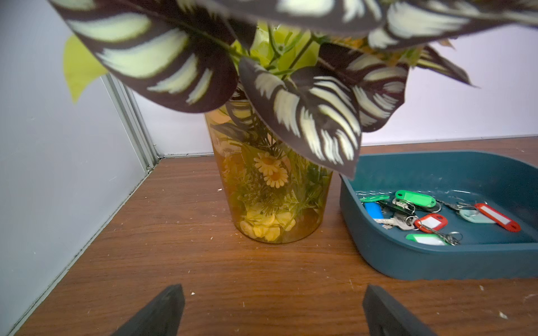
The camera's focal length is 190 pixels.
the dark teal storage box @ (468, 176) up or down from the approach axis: down
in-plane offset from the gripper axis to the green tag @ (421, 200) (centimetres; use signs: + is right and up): 22.7, -6.3
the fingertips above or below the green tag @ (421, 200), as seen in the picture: below
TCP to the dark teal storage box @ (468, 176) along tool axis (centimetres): 22.0
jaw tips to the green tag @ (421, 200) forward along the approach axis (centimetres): 17.8
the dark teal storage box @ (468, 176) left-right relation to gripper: right
